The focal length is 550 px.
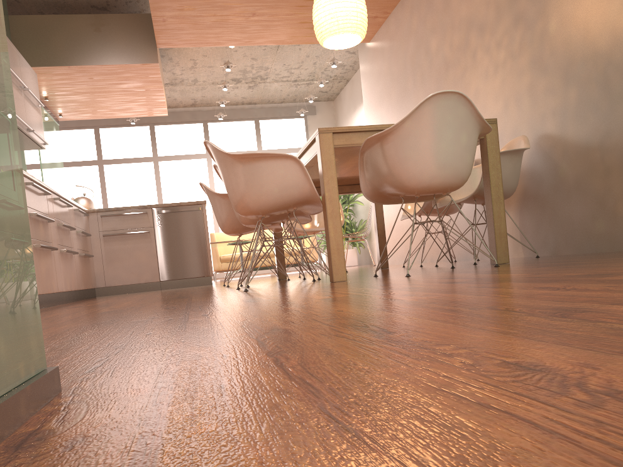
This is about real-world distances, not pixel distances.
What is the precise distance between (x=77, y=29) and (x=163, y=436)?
279 inches

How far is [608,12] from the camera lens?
3281 millimetres

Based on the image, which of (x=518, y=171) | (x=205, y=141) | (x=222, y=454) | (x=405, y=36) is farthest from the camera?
(x=405, y=36)

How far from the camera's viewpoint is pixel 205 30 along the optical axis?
635 cm

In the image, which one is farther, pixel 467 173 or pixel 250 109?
pixel 250 109

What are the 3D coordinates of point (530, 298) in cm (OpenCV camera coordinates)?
(41, 12, 104)

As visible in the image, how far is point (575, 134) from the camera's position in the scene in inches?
141

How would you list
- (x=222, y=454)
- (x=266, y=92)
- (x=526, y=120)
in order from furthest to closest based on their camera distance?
(x=266, y=92), (x=526, y=120), (x=222, y=454)

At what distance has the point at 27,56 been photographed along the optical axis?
637 cm

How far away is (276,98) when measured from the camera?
1116cm

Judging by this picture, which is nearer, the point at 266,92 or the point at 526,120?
the point at 526,120

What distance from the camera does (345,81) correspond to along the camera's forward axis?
1054 cm

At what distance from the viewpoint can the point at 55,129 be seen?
8157mm

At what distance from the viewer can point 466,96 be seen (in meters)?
2.74

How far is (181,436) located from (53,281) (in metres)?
4.05

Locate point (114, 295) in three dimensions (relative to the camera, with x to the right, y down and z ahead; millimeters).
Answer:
(-2040, 638, 5694)

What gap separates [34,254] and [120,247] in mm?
2120

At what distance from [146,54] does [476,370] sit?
22.5ft

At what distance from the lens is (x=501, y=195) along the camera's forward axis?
10.3 feet

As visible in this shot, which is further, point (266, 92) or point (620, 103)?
point (266, 92)

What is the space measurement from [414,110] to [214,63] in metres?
6.88

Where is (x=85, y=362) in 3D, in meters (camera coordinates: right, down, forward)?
(-0.32, 0.18, 0.77)

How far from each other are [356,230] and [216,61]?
3.63 m
